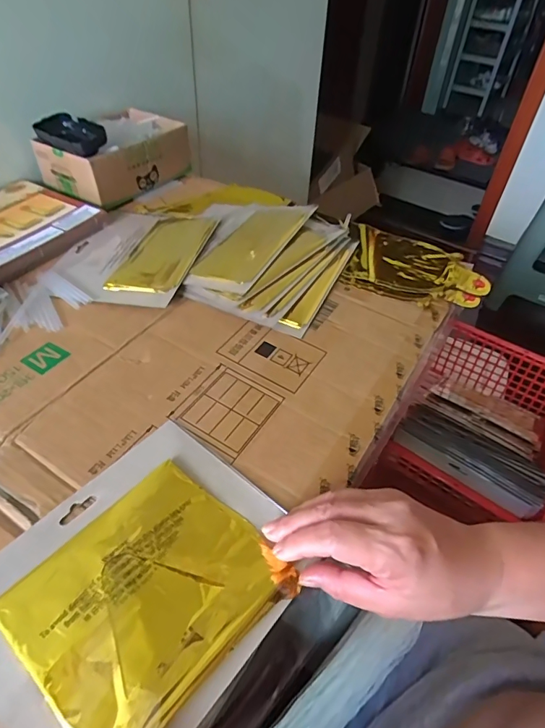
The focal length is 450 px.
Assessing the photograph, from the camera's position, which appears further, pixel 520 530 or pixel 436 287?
pixel 436 287

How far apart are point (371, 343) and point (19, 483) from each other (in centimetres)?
33.4

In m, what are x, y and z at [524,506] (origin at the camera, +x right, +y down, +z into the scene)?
(0.336, 0.190, 0.598)

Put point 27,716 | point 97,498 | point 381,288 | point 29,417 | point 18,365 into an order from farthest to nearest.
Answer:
1. point 381,288
2. point 18,365
3. point 29,417
4. point 97,498
5. point 27,716

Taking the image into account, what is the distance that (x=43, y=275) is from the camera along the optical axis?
512 mm

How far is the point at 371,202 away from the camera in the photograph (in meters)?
2.066

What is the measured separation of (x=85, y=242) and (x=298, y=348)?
318 millimetres

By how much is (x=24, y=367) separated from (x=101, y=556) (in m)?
0.211

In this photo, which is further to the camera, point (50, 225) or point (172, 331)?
point (50, 225)

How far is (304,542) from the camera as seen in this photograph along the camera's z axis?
267 millimetres

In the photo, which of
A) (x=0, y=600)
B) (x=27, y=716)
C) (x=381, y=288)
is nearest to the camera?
(x=27, y=716)

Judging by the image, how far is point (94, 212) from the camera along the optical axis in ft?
1.917

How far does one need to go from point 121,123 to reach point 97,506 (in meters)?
0.524

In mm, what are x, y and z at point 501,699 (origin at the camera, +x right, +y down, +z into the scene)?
(159, 233, 312)

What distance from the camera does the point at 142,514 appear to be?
313mm

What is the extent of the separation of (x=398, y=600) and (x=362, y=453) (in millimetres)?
126

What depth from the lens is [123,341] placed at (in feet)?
1.450

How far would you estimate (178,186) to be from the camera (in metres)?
0.682

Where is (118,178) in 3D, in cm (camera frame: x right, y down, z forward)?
(-21.1, -25.4, 61.4)

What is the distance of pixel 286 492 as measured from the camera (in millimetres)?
343

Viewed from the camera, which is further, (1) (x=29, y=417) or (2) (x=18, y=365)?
(2) (x=18, y=365)

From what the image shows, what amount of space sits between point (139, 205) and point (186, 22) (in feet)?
1.183

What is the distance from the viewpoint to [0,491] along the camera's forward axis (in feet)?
1.083
